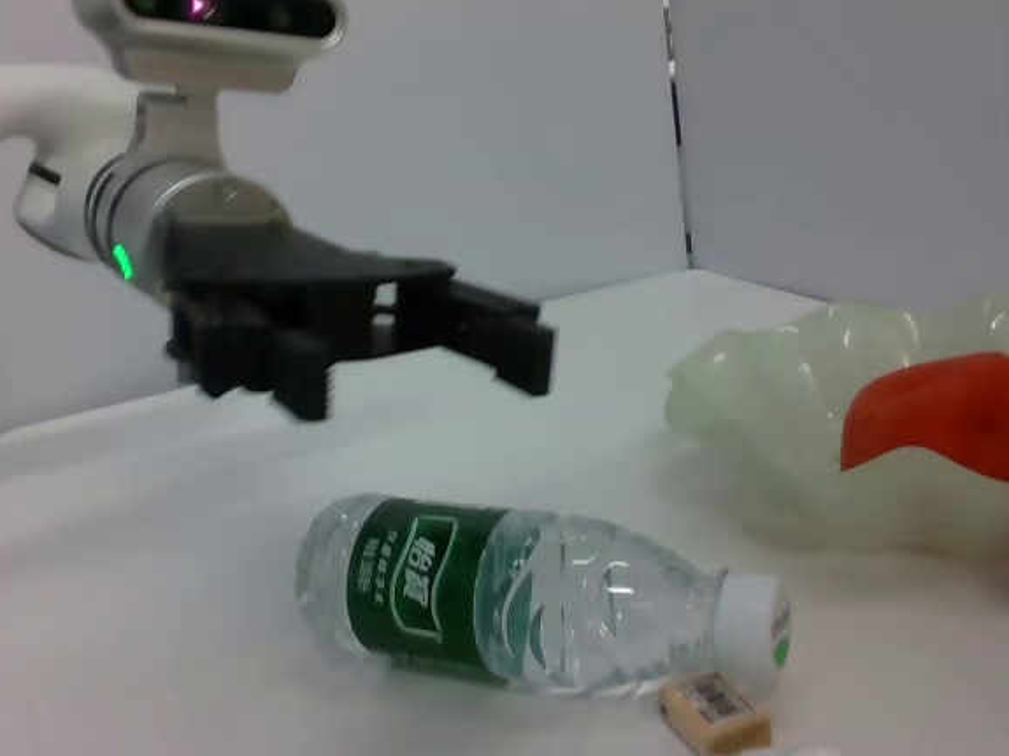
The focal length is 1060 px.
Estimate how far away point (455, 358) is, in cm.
79.9
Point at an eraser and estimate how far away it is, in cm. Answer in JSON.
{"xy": [715, 707], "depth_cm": 33.6}
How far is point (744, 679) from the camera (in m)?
0.35
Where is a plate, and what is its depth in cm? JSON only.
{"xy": [799, 406], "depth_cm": 54.9}
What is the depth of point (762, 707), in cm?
35.4
